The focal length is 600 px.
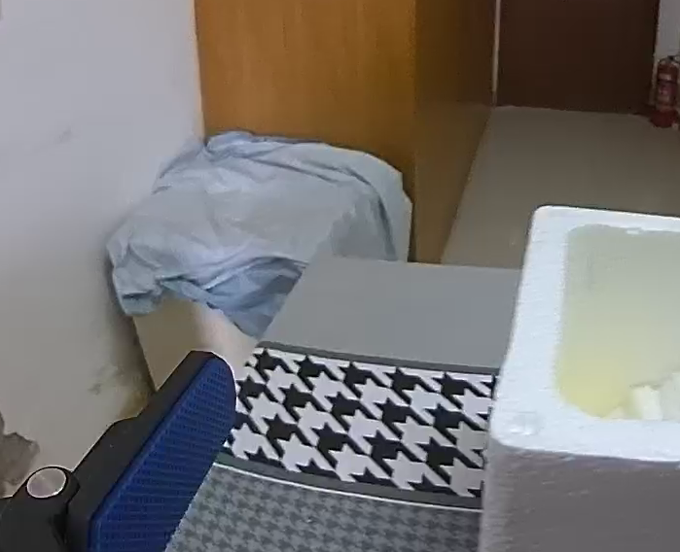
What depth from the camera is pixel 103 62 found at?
3.754 feet

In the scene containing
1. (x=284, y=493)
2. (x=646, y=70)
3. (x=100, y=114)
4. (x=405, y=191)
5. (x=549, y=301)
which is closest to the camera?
(x=549, y=301)

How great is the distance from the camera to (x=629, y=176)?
2602 millimetres

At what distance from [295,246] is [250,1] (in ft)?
2.188

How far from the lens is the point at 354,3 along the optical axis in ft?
4.239

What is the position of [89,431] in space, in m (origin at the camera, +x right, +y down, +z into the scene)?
(-0.571, 0.356, 1.231)

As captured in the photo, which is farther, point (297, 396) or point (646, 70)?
point (646, 70)

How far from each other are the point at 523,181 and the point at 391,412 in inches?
95.37

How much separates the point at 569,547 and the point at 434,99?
61.78 inches

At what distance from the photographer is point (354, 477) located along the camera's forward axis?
360 millimetres

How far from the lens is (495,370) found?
435mm

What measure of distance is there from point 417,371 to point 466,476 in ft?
0.355

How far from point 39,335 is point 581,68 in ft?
11.364

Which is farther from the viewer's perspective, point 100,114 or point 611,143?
point 611,143

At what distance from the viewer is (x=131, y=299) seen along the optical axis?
1197 millimetres

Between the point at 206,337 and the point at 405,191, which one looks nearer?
the point at 206,337

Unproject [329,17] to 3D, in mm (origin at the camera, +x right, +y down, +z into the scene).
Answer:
(-43, -605, 1329)

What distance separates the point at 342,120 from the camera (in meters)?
1.453

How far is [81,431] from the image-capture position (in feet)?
3.971

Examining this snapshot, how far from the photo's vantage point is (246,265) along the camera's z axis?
1.132m

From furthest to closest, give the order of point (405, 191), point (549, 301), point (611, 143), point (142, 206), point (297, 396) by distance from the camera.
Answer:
point (611, 143)
point (405, 191)
point (142, 206)
point (297, 396)
point (549, 301)

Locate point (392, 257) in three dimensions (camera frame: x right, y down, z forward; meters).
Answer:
(0.125, -0.045, 1.421)

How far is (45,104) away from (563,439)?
1115mm
